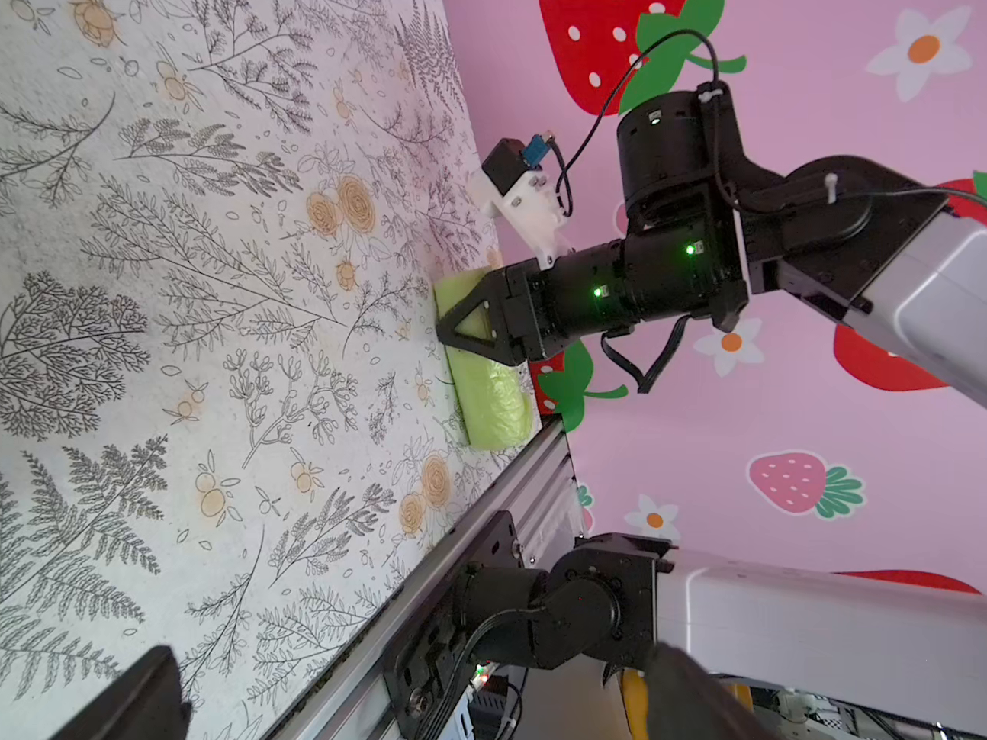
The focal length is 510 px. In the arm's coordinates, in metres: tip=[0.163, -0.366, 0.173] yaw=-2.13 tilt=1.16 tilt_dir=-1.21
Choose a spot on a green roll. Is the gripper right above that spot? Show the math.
Green roll: at (490, 392)
Going straight down, the gripper lands at: (56, 621)
Error right in the image ≈ 0.278 m
Error up in the image ≈ 0.148 m
Image right, in the arm's axes = (cos(yaw), sin(yaw)) = (cos(-2.13), sin(-2.13)) = (-0.531, -0.848)
Image up, in the arm's axes = (-sin(yaw), cos(yaw)) = (0.848, -0.531)
Move = error right × image right + error up × image up = 0.278 × (-0.531, -0.848) + 0.148 × (0.848, -0.531) = (-0.022, -0.314) m
New position = tip + move = (0.163, -0.366) + (-0.022, -0.314) = (0.141, -0.680) m
Length of the move = √((-0.022)² + (-0.314)²) = 0.315 m
Lined up (within 0.02 m)? 0.315 ≥ 0.02, so no
